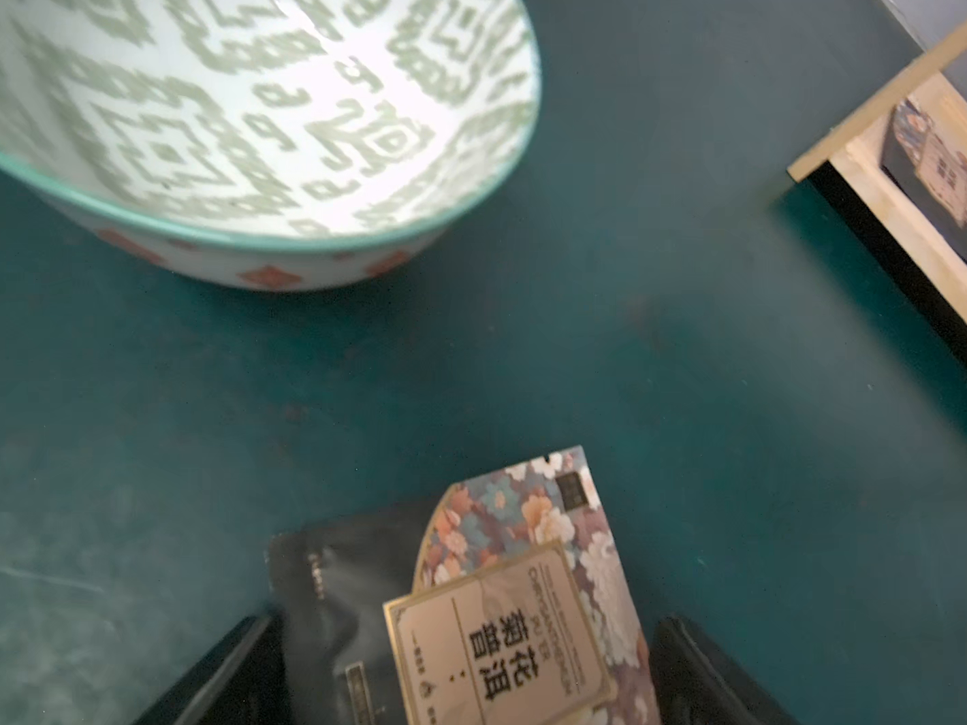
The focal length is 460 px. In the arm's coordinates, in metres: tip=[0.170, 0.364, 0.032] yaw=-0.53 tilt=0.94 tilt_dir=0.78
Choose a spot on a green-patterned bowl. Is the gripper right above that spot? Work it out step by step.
Green-patterned bowl: at (267, 135)
Going straight down, the gripper lands at: (439, 643)
Gap right in the image: about -0.059 m
Gap up in the image: about 0.125 m
Image right, in the arm's axes = (cos(yaw), sin(yaw)) = (cos(-0.53), sin(-0.53)) = (0.863, -0.506)
Image up, in the arm's axes = (-sin(yaw), cos(yaw)) = (0.506, 0.863)
Move = gap right * image right + gap up * image up = -0.059 * (0.863, -0.506) + 0.125 * (0.506, 0.863) = (0.012, 0.138) m
Goal = tip + move = (0.170, 0.364) + (0.012, 0.138) = (0.182, 0.502) m
Length of the move = sqrt(0.012^2 + 0.138^2) = 0.139 m
Lined up (within 0.02 m)? 0.139 >= 0.02, so no
